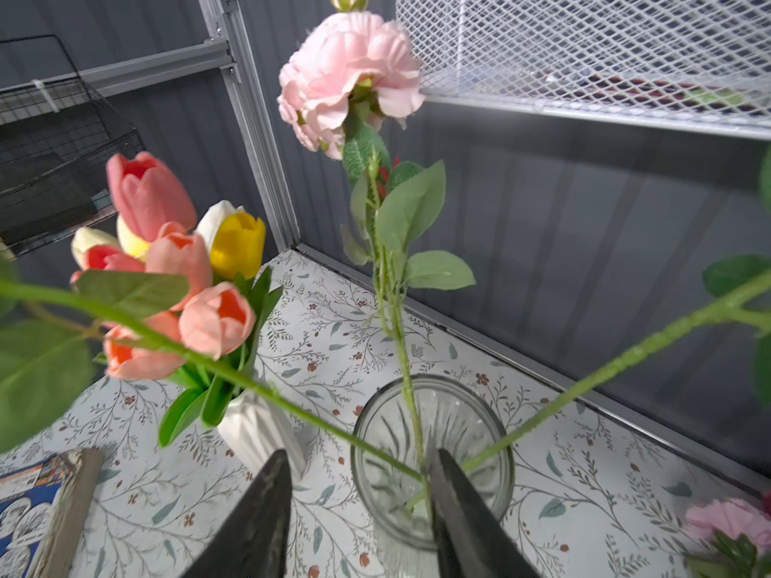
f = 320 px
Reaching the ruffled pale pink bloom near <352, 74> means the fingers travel 0.8 centimetres left, 10.4 centimetres up and 13.5 centimetres forward.
